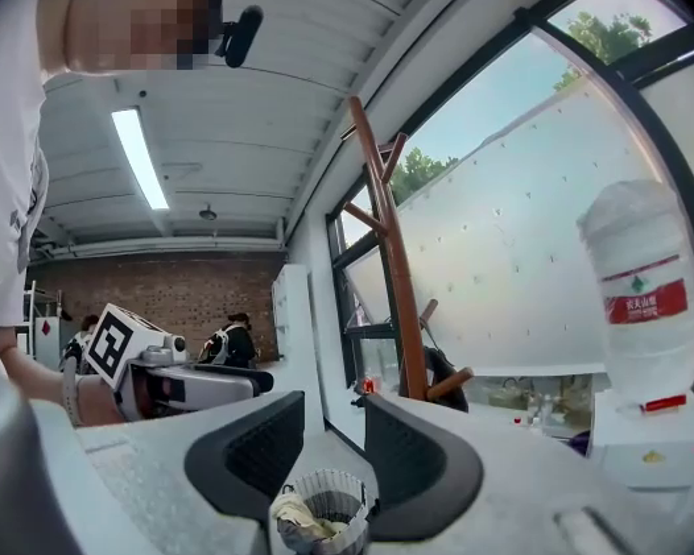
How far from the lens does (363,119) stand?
0.41 meters

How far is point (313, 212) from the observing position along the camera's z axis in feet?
8.17

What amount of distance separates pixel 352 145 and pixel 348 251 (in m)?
1.01

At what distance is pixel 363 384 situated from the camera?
1948mm

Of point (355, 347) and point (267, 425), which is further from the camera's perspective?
point (355, 347)

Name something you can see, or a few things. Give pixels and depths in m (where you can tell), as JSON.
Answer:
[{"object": "pole", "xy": [393, 266], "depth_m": 0.337}, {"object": "black bag", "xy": [450, 371]}]

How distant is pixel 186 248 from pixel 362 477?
330.1cm

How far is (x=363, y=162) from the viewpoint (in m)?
1.80

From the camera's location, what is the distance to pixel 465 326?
3.561 ft

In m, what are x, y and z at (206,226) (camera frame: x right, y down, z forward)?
(-2.057, -0.791, 2.554)

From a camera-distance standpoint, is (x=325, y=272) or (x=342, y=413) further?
(x=325, y=272)

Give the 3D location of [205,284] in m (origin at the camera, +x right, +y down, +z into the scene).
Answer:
(-2.023, 0.071, 2.493)

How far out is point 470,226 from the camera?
106.9cm

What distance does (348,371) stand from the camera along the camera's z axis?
7.014 ft

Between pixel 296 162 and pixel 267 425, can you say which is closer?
pixel 267 425

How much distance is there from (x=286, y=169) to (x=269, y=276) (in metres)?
1.64

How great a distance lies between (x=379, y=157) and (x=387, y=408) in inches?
17.28

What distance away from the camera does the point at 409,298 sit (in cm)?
31.9
